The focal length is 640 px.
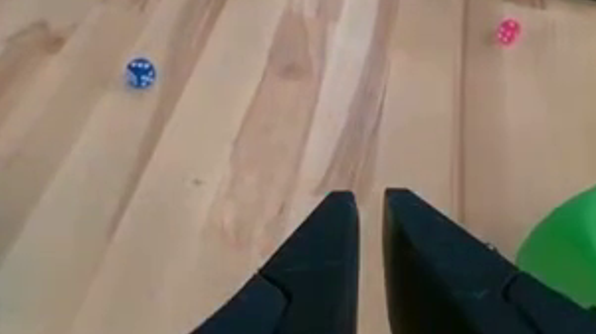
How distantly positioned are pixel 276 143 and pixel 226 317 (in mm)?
336

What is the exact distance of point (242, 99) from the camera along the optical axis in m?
0.42

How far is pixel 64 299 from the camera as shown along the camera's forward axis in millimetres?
321

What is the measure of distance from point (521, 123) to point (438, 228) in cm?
37.4

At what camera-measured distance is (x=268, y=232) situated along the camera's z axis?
35.9 centimetres

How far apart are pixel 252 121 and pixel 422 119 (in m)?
0.11

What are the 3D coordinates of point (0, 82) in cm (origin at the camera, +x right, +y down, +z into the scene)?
(-18.6, -5.4, 40.8)

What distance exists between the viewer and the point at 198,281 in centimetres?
33.5

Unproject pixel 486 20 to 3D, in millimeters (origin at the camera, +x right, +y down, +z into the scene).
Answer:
(153, -120, 513)

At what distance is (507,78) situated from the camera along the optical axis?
1.536 feet

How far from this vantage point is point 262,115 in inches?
16.38

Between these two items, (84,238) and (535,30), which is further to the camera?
(535,30)

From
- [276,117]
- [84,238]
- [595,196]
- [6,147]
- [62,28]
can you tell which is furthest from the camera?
[62,28]

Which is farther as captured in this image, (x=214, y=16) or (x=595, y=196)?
(x=214, y=16)

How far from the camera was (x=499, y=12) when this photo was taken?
52.4 cm

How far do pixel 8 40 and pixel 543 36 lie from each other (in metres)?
0.40

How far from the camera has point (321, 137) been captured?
40.9 centimetres

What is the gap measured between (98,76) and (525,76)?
0.999 feet

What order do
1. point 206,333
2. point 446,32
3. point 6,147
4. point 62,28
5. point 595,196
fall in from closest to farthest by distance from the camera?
1. point 206,333
2. point 595,196
3. point 6,147
4. point 62,28
5. point 446,32

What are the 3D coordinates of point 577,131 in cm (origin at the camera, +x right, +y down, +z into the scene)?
(19.4, -2.5, 44.0)

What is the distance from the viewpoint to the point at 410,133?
0.42 meters

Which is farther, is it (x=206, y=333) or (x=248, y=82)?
(x=248, y=82)

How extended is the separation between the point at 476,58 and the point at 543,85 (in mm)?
53
